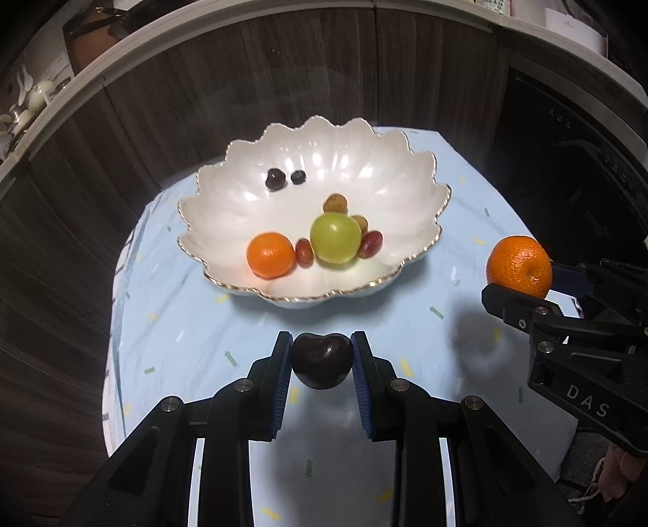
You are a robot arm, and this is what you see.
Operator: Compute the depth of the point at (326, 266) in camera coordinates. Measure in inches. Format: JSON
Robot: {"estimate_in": 9.7}
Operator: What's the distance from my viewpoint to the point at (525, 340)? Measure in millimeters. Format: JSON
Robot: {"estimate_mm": 178}
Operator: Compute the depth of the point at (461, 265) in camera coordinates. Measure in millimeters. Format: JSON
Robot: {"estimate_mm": 234}
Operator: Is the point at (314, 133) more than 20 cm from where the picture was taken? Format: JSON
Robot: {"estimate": true}
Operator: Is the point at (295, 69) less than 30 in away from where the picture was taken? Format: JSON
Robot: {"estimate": true}
